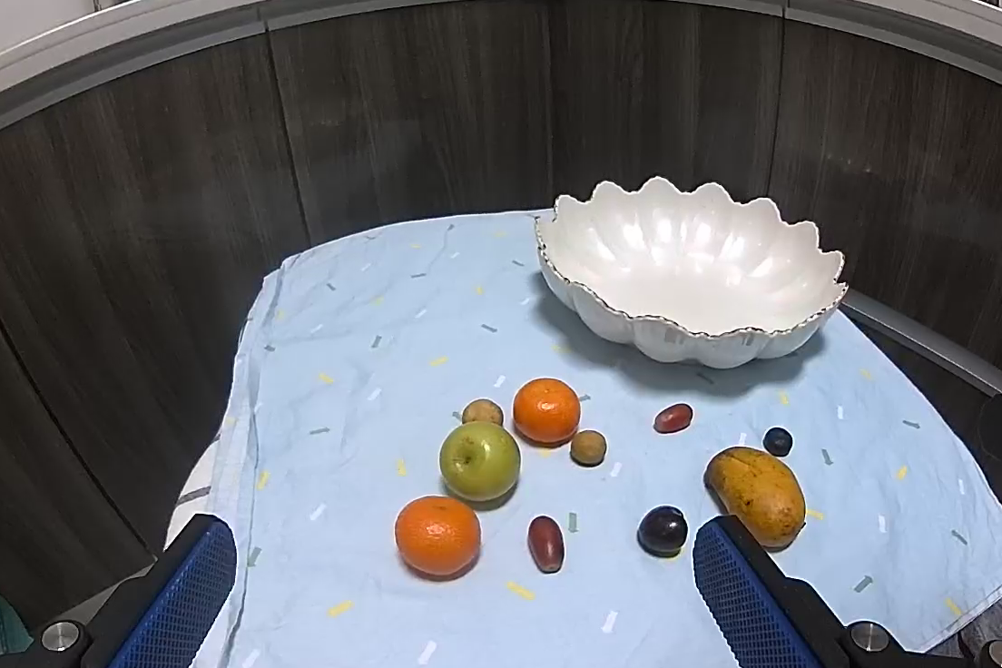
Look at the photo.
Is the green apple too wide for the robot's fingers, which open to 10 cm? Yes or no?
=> No
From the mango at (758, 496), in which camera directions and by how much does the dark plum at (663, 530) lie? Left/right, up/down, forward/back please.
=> Left: 6 cm / down: 2 cm / forward: 1 cm
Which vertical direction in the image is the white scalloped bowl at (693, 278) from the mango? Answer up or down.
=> Up
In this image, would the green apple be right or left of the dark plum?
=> Left
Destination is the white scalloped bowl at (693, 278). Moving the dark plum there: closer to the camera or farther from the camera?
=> Farther
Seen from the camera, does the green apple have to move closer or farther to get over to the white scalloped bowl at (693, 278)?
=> Farther
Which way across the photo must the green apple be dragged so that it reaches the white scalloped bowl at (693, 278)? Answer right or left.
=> Right
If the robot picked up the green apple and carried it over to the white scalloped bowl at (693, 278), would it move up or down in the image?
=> Up
